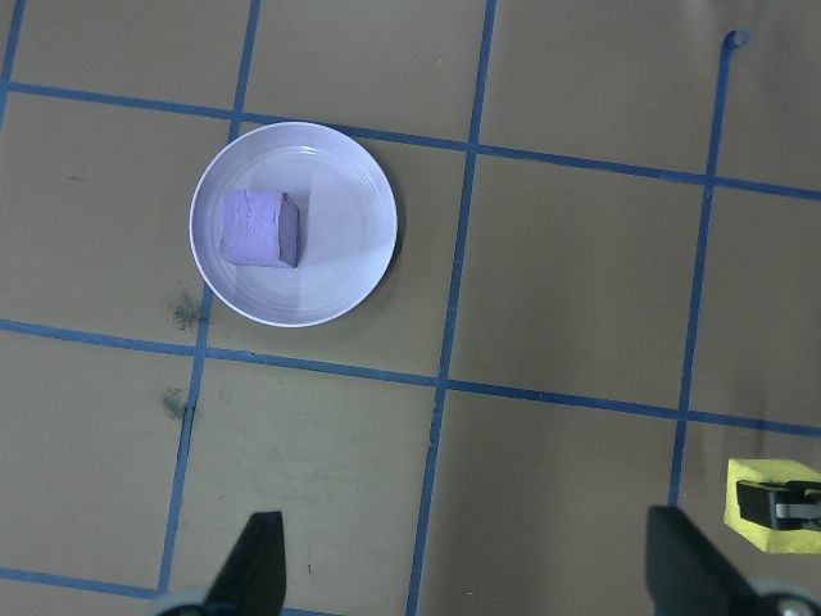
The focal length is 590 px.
Q: Does the plate at pixel x=309, y=161 need a smaller clear spot on the shelf than the purple block at pixel x=261, y=218 before the robot sets it down?
A: no
Q: Placing ten identical items end to end, which would make the longer row: ten of the plate at pixel x=309, y=161 or the purple block at pixel x=261, y=218?
A: the plate
